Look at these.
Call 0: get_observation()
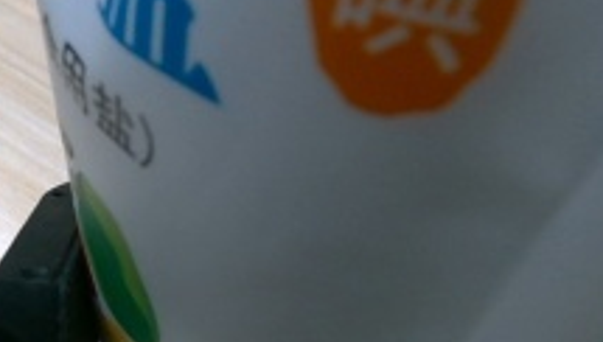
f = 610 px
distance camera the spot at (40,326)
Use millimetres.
69 millimetres

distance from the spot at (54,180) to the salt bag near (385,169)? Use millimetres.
148 millimetres

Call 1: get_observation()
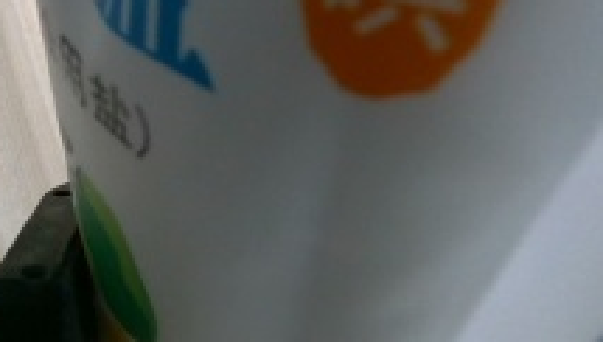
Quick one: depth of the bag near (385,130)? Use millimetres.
46 millimetres

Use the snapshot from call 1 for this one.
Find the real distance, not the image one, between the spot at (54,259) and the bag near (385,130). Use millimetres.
49 millimetres

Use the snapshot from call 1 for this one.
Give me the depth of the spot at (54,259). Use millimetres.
74 millimetres

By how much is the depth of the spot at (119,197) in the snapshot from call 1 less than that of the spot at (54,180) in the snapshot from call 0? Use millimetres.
111 millimetres

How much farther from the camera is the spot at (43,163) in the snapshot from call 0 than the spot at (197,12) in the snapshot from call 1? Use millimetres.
129 millimetres

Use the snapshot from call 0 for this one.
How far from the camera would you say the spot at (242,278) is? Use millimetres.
56 millimetres

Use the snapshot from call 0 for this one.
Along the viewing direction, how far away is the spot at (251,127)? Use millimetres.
47 millimetres

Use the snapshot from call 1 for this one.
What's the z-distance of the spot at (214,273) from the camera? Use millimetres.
58 millimetres

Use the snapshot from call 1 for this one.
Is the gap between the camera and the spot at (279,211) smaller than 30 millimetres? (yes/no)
no

